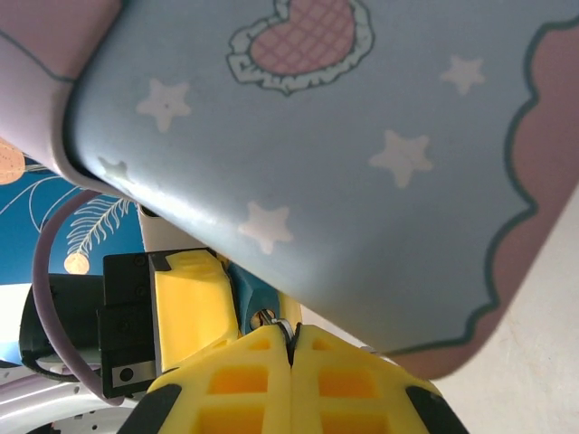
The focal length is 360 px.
Between the padlock at (x=251, y=300) and point (x=205, y=293), how far is it?
Approximately 1.8 cm.
Between point (x=279, y=159) and point (x=293, y=162), how far is it?
Approximately 0.2 cm.
Between point (x=209, y=253) and point (x=205, y=152), how far is it?
Approximately 11.7 cm.
Between point (x=347, y=373) and point (x=499, y=363), how far is it?
Approximately 14.3 cm.
So how much further back is point (x=347, y=373) than point (x=293, y=162), then?
My estimate is 2.4 cm.
What's the z-distance of the padlock at (x=251, y=300) from the camera?
Maybe 10.7 cm.
